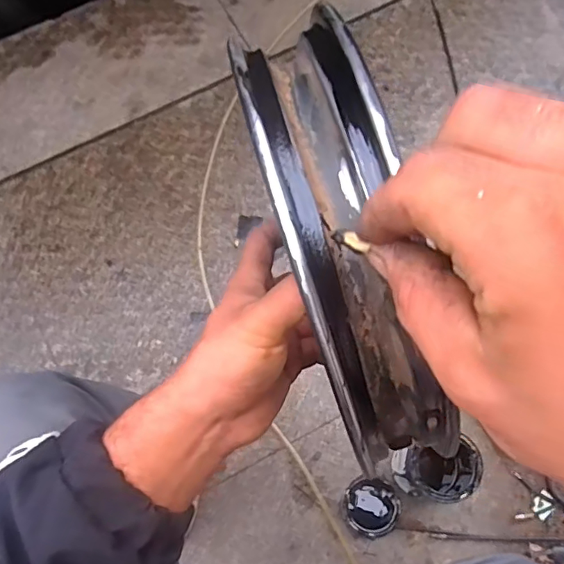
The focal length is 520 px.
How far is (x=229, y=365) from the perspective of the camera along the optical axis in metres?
0.28

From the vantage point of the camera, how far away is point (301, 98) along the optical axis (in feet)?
0.82

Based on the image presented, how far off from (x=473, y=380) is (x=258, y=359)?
0.15 m

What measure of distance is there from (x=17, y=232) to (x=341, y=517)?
0.78 metres

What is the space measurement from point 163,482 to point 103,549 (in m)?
0.05

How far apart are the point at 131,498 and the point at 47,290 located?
0.76 m

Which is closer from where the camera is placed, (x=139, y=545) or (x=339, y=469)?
(x=139, y=545)

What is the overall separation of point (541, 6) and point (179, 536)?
1268 millimetres

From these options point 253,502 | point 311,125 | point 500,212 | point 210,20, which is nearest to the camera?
point 500,212

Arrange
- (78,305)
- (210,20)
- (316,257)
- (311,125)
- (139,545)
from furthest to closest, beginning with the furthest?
(210,20) → (78,305) → (139,545) → (311,125) → (316,257)

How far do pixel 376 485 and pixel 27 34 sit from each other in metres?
1.11

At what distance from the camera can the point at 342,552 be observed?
810mm

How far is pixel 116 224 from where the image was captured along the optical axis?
3.313 ft

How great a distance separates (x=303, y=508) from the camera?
0.83 metres

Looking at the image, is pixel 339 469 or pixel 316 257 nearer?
pixel 316 257

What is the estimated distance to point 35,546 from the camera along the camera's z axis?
0.870 ft

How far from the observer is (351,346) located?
0.721 feet

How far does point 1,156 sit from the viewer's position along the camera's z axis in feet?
3.47

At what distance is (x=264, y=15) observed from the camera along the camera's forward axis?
114.2cm

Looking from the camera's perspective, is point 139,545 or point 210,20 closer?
point 139,545

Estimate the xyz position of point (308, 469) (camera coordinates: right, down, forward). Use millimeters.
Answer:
(46, 324, 857)

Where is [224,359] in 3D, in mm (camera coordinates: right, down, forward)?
(-31, 43, 282)

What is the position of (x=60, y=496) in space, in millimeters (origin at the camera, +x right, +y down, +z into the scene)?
(-122, 119, 275)
